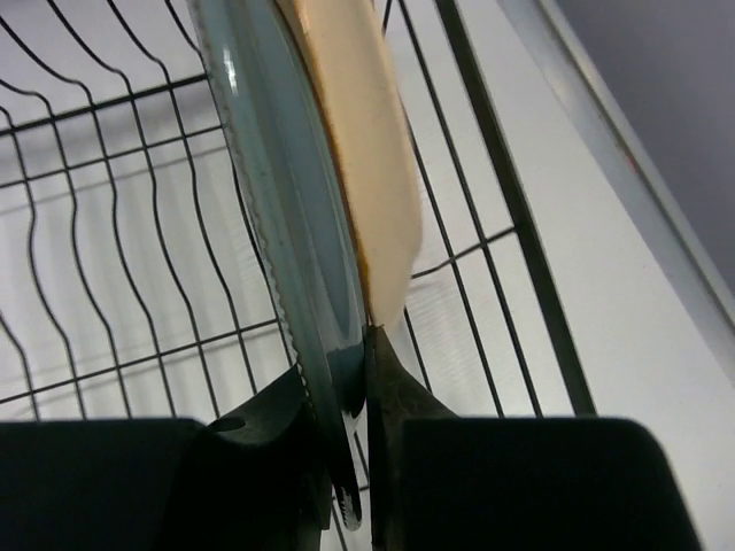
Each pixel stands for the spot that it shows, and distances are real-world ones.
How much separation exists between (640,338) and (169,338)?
32.4cm

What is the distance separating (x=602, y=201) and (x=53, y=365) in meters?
0.396

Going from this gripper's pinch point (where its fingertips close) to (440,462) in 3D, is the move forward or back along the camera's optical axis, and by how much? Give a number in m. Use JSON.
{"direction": "back", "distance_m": 0.117}

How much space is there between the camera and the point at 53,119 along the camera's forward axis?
31.9cm

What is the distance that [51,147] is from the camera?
31.7cm

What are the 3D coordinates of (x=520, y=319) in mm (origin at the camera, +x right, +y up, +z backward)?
(104, -28, -313)

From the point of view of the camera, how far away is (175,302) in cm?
30.7

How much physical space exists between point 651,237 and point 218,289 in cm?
31.1

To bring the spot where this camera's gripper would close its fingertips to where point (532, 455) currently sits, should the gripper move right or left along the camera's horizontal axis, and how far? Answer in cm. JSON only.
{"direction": "right", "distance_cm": 1.7}

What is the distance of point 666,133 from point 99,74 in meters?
0.408

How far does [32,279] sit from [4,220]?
0.047 metres

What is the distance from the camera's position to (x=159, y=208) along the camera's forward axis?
0.314 m

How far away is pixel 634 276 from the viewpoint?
31.9 centimetres

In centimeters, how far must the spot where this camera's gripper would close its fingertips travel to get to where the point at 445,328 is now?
17.2

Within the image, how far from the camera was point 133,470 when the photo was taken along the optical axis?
0.104ft

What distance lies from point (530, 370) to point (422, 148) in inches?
6.78

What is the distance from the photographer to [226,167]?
0.319 metres

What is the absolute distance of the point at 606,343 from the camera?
12.32 inches

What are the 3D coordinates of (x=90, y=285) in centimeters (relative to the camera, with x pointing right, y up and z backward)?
(-19.1, -0.4, -30.7)

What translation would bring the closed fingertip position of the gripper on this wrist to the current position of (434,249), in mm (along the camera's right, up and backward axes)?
(50, 39, -167)

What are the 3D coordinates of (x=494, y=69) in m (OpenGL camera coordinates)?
(0.092, 0.154, -0.332)

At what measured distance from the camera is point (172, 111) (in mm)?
322
